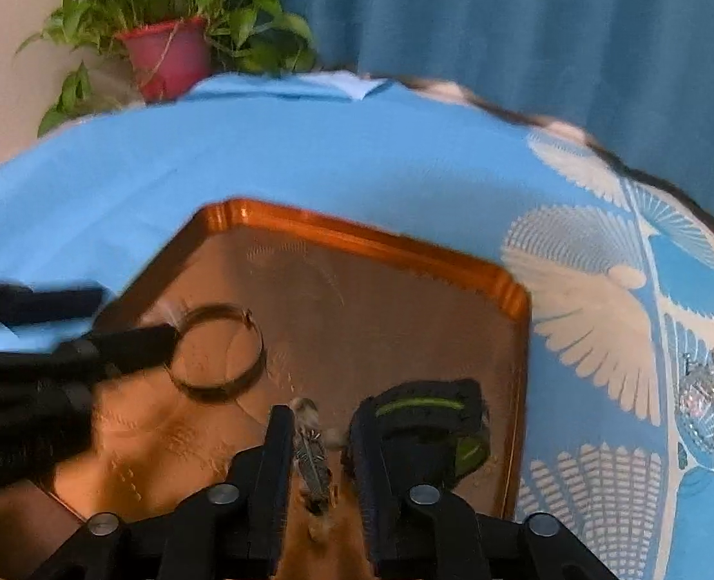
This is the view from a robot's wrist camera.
| the surface at (366, 448) camera distance | 3.5 in |
| extra camera distance the surface at (577, 155) compared to the surface at (314, 315) | 9.9 in |
| the surface at (366, 448) ↔ the surface at (577, 155) distance | 22.5 in |
| the surface at (230, 374) observed depth | 8.3 in |
